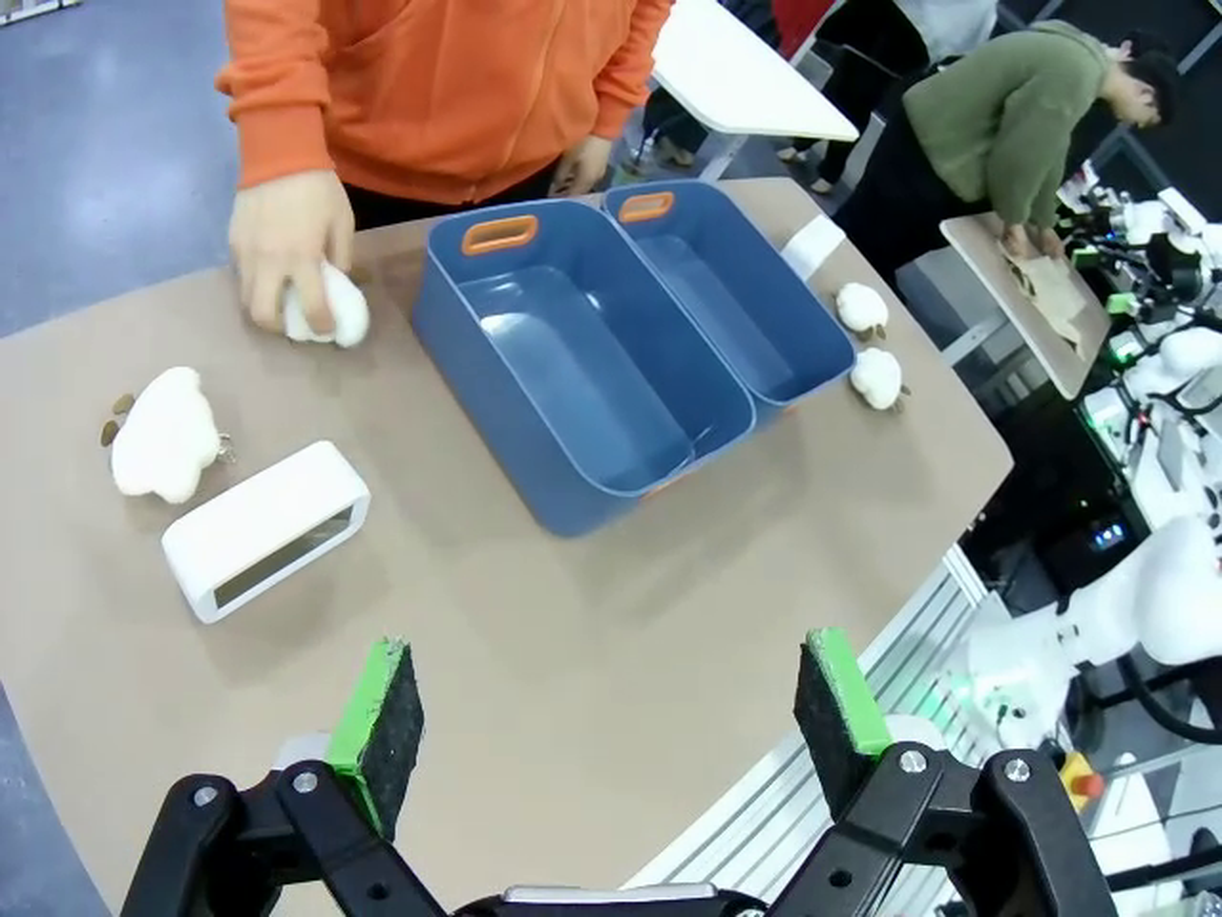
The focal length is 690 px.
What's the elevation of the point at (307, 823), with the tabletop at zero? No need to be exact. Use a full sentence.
Relative to the tabletop, the height of the point at (307, 823) is 14in.
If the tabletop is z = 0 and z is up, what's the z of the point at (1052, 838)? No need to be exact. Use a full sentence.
The point at (1052, 838) is 16in above the tabletop.
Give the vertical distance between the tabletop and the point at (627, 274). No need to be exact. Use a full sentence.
The point at (627, 274) is 3in above the tabletop.
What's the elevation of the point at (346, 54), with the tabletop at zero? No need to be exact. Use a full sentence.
Relative to the tabletop, the height of the point at (346, 54) is 5in.
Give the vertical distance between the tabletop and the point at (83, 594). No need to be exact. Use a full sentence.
The point at (83, 594) is 0in above the tabletop.
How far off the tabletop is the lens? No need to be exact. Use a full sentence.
The camera is 19in above the tabletop.
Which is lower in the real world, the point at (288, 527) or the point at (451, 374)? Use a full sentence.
Of the point at (288, 527) and the point at (451, 374), the point at (451, 374) is lower.
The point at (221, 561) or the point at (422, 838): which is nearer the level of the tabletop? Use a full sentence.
Of the point at (221, 561) and the point at (422, 838), the point at (422, 838) is lower.
